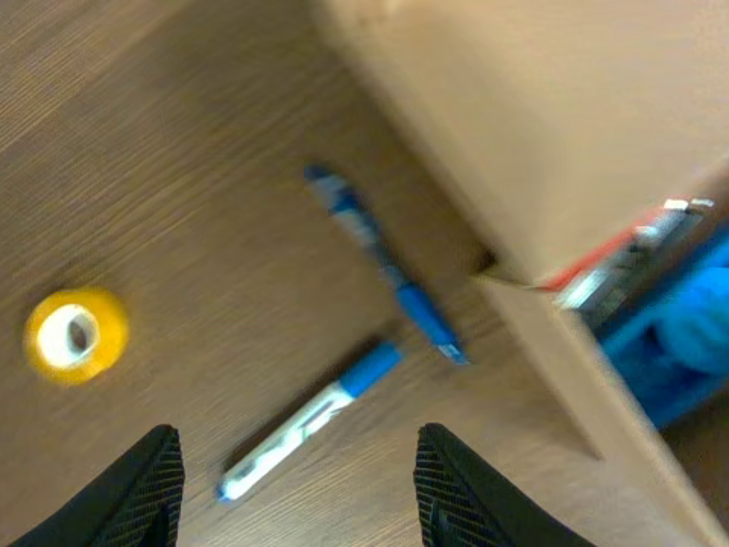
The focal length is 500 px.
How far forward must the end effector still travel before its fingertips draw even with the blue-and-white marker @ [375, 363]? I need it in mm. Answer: About 162 millimeters
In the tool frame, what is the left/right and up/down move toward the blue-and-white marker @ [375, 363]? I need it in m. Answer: Right 0.042 meters, then down 0.099 meters
